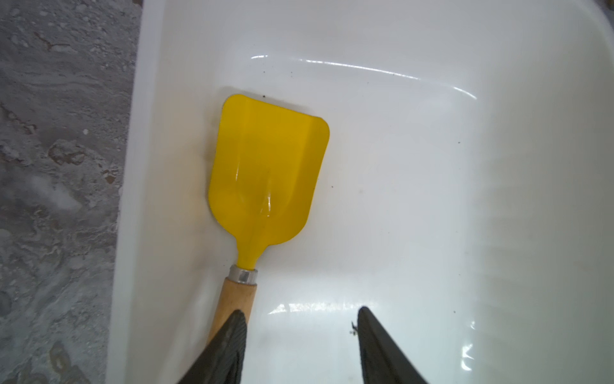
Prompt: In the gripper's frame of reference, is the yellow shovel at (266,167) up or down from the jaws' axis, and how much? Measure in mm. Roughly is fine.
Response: up: 44

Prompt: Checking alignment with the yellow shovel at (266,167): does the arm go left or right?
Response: left

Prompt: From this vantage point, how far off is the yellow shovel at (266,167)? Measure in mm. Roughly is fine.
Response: 130

